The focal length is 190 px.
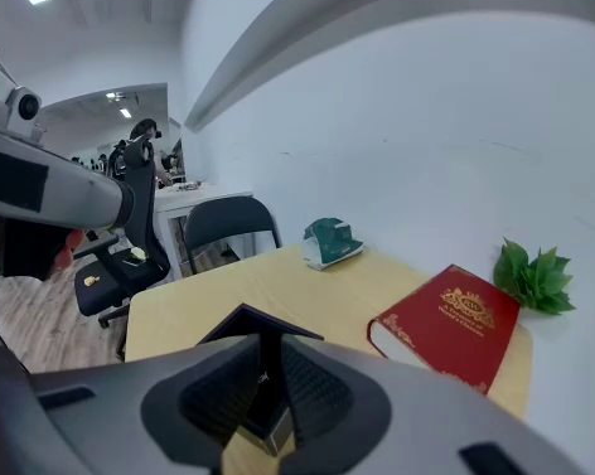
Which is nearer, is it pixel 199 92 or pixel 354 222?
pixel 354 222

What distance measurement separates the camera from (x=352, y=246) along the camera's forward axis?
48.6 centimetres

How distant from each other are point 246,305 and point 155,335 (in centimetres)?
22.3

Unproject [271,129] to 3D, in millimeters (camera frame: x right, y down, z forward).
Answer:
(-109, -502, 809)

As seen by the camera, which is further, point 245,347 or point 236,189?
point 236,189

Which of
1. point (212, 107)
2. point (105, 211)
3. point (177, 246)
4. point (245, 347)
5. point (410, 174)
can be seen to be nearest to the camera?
point (105, 211)

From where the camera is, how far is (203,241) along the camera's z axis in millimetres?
778

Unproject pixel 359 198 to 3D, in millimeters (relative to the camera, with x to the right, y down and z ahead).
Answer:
(184, -114, 551)

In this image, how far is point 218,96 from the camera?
1191 millimetres

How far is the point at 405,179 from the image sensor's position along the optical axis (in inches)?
16.93

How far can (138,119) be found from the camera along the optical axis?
3102mm

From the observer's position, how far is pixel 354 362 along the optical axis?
2.77 inches

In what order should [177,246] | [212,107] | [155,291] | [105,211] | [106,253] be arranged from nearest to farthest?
[105,211] < [155,291] < [106,253] < [177,246] < [212,107]

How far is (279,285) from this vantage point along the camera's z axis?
15.66 inches

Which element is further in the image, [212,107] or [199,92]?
[212,107]

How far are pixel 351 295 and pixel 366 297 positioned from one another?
3.0cm

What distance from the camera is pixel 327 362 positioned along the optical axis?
7.2cm

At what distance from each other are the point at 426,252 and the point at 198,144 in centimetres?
269.6

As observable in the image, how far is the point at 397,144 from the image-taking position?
1.372 ft

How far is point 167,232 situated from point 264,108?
2.713ft

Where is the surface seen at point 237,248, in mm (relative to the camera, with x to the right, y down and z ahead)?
(-541, 103, 1664)

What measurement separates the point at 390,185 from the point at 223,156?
4.555ft

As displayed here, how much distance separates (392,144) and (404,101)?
4.15 inches
